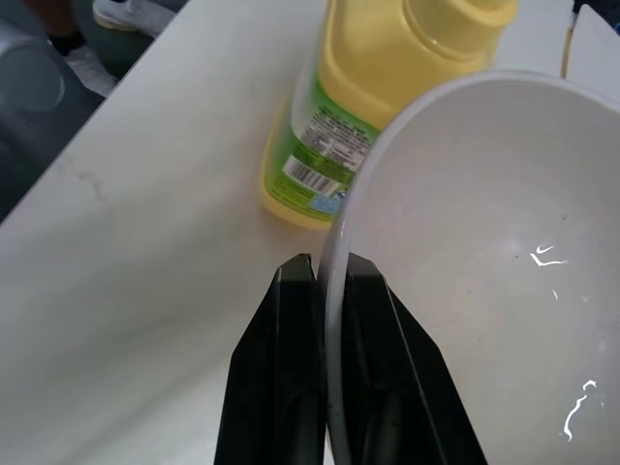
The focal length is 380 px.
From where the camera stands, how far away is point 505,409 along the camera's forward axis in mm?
137

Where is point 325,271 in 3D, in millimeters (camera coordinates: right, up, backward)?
(4, -8, -78)

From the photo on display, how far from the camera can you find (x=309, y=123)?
0.497 feet

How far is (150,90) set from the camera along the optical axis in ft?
0.786

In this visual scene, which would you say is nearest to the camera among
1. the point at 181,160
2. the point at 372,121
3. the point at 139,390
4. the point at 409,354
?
the point at 409,354

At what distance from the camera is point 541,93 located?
0.357ft

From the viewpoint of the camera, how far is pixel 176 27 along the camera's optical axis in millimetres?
264

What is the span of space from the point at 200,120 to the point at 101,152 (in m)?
0.063

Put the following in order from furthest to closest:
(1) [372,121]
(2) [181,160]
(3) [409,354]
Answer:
(2) [181,160], (1) [372,121], (3) [409,354]

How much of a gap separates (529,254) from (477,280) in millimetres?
25

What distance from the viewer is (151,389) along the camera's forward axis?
7.39 inches

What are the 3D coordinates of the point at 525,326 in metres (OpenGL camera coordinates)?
(0.083, -0.036, -0.143)

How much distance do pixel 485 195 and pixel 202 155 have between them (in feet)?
0.546

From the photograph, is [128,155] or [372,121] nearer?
[372,121]

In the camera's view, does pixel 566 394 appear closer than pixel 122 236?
Yes

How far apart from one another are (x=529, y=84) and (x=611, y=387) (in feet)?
0.386

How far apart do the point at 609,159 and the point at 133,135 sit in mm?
230

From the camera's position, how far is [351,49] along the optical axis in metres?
0.129

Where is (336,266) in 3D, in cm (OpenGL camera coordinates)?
(0.6, -0.7, -7.4)

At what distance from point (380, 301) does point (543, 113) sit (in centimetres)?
8.9

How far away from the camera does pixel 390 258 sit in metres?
0.126

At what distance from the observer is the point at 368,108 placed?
0.447ft

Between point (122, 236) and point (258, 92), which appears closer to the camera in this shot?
point (122, 236)
